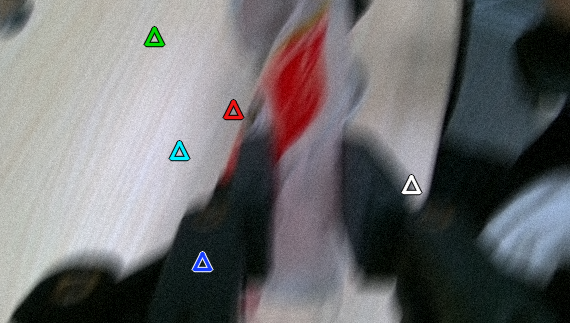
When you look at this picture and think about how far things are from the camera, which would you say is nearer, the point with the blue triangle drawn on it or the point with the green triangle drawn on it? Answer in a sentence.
In this photo, of the point with the blue triangle drawn on it and the point with the green triangle drawn on it, the one closer to the camera is the point with the blue triangle drawn on it.

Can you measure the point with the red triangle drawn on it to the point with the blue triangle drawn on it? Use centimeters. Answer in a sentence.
A straight line from the point with the red triangle drawn on it to the point with the blue triangle drawn on it would be 33.7 centimeters long.

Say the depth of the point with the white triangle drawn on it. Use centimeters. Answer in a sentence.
The distance between the lens and the point with the white triangle drawn on it is 37.0 centimeters.

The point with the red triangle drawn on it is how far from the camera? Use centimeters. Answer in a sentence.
The point with the red triangle drawn on it sits 38.8 centimeters from the camera.

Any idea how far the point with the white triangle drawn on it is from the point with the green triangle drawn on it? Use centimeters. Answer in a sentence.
The straight-line distance between the point with the white triangle drawn on it and the point with the green triangle drawn on it is 33.3 centimeters.

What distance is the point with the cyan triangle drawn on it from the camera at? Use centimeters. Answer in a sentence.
In camera coordinates, the point with the cyan triangle drawn on it has a depth of 37.1 centimeters.

